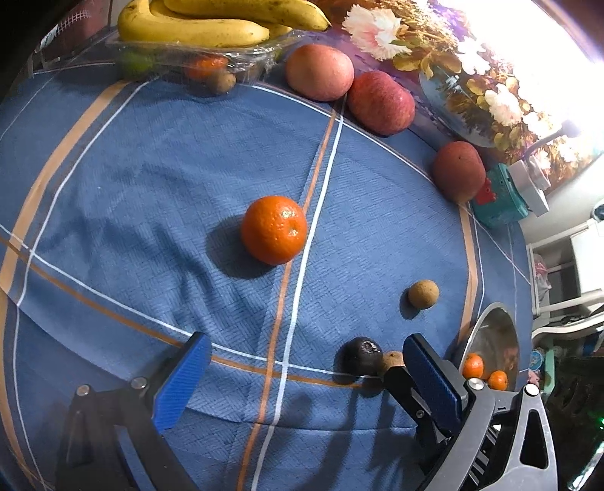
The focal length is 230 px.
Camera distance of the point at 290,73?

The depth is 16.9cm.

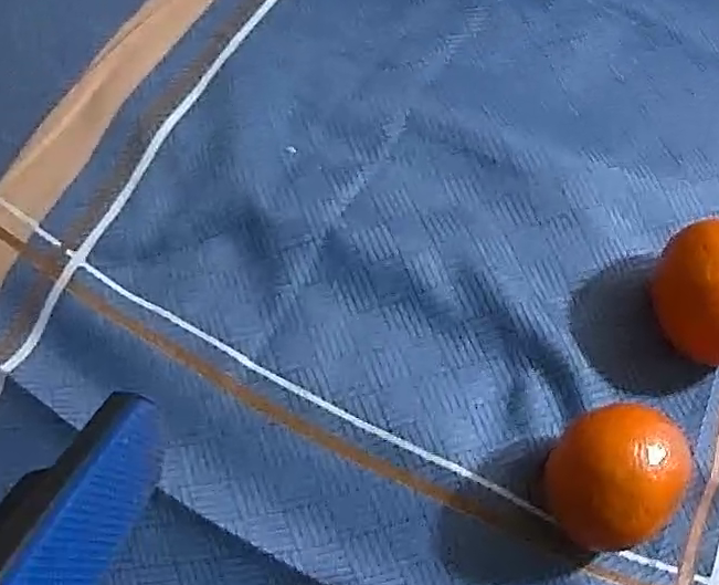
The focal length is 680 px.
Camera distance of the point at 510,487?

The depth is 16.3cm.

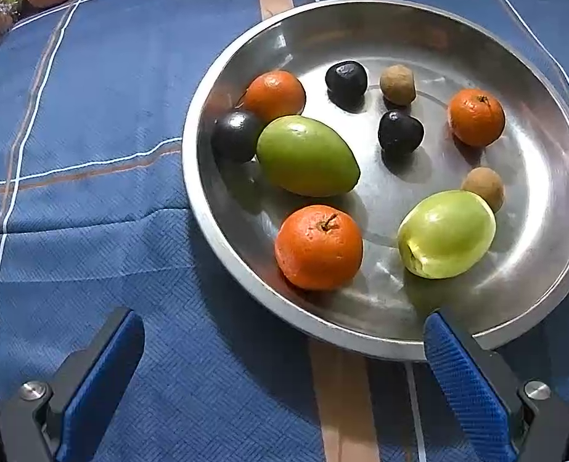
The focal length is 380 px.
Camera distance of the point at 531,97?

The depth is 19.8cm.

